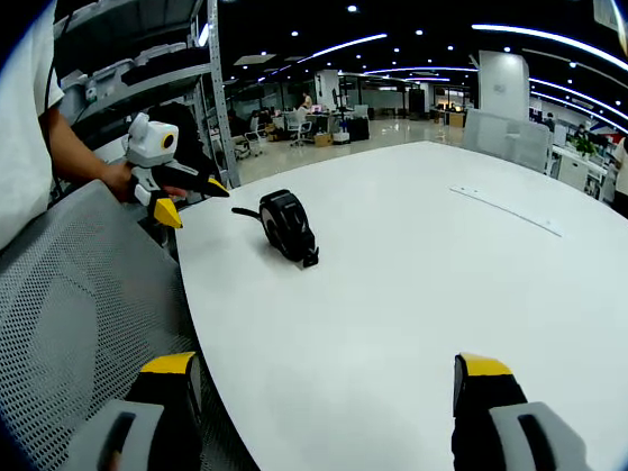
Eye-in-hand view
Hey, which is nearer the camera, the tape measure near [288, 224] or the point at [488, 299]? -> the point at [488, 299]
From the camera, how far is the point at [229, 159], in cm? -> 103.9 cm
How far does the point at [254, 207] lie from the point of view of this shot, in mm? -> 518 mm
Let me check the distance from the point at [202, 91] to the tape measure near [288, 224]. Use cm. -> 151.9 cm
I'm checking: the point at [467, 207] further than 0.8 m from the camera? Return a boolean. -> false
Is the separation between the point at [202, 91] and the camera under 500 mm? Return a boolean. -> false
